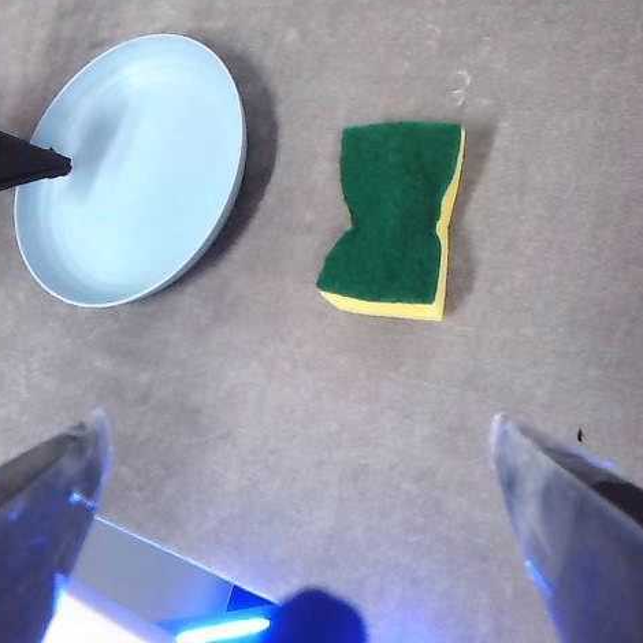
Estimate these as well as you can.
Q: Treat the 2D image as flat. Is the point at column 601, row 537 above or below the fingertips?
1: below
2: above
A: 1
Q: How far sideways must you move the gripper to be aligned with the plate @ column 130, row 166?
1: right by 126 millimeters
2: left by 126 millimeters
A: 2
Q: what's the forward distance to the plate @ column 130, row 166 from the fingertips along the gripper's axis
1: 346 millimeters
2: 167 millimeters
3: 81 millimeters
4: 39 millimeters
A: 1
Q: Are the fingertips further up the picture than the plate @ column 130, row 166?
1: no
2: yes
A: 1
